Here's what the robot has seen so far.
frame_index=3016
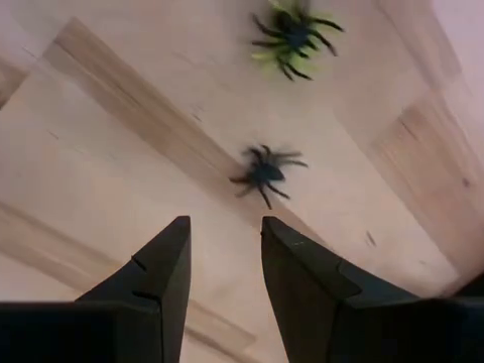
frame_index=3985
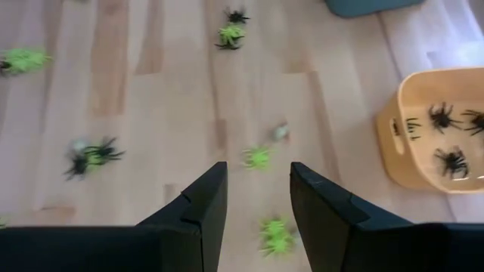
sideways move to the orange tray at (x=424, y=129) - 17.8 cm to the right
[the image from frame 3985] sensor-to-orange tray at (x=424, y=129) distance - 25.1 cm
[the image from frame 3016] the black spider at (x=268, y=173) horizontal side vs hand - Right
